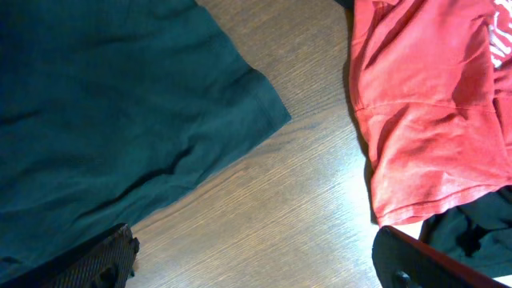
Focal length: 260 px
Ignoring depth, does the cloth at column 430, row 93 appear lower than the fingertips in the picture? No.
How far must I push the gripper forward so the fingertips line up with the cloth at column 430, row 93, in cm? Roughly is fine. The cloth at column 430, row 93: 22 cm.
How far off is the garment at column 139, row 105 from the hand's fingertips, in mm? roughly 262 mm
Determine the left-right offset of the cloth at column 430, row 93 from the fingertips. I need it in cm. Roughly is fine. Maybe 20 cm right.
